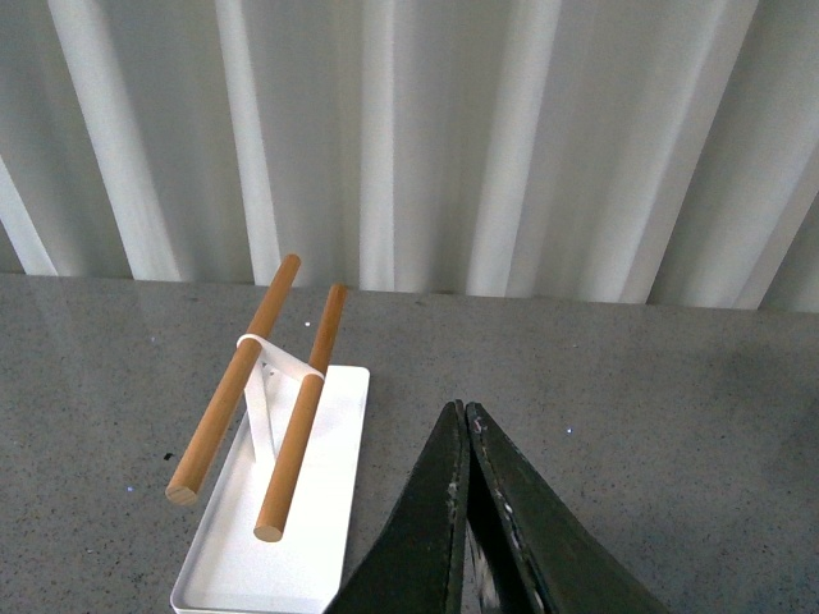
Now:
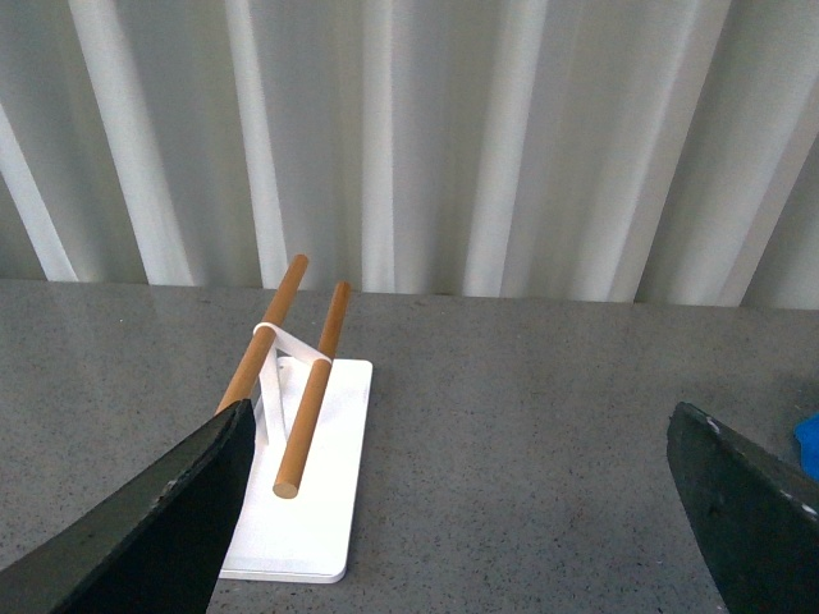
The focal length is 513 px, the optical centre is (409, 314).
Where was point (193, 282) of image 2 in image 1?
[180, 277]
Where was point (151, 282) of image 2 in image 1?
[136, 276]
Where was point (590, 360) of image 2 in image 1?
[602, 367]
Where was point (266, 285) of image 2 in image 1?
[258, 282]
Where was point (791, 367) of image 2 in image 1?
[816, 378]
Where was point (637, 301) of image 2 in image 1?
[651, 303]
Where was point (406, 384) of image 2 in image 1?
[405, 393]
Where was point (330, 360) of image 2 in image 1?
[322, 373]
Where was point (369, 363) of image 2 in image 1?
[365, 370]
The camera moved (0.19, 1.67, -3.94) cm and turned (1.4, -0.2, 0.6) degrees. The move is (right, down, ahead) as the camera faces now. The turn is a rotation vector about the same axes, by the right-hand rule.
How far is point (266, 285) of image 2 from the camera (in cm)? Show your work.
Match in image 1: (258, 282)
Lens distortion: small
Corrected for the turn = (258, 282) rotated by (-1.4, 0.2, -0.6) degrees = (260, 296)
Shift in y = 296 − 285 = 11 px
Pixels from centre = 296 − 314 = -18 px
Depth = (focal length × move down − pixels from centre × move ahead) ÷ shift = (513 × 1.67 − (-18) × (-3.94)) ÷ 11 = (856.71 − 70.92) ÷ 11 = 785.79 ÷ 11 = 71.4 cm
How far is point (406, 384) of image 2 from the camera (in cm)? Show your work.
Match in image 1: (405, 393)
Lens distortion: small
Corrected for the turn = (405, 393) rotated by (-1.4, 0.2, -0.6) degrees = (408, 406)
Shift in y = 406 − 384 = 22 px
Pixels from centre = 406 − 314 = 92 px
Depth = (focal length × move down − pixels from centre × move ahead) ÷ shift = (513 × 1.67 − 92 × (-3.94)) ÷ 22 = (856.71 − (-362.48)) ÷ 22 = 1219.19 ÷ 22 = 55.4 cm
